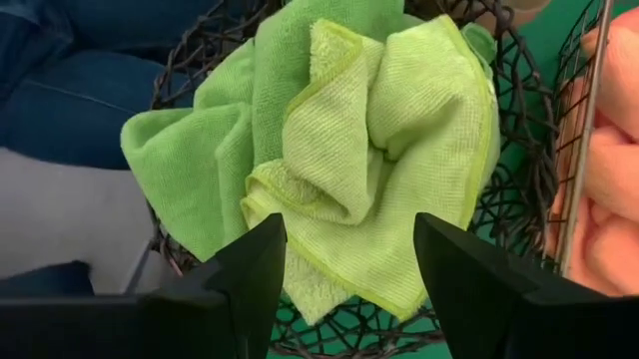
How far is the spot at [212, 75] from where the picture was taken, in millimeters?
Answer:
approximately 250 mm
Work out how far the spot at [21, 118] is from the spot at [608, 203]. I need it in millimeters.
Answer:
approximately 759 mm
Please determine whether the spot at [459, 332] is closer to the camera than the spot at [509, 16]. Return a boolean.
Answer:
true
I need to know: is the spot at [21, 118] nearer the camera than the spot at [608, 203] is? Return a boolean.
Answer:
false
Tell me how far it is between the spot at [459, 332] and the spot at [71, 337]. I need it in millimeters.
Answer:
approximately 80 mm
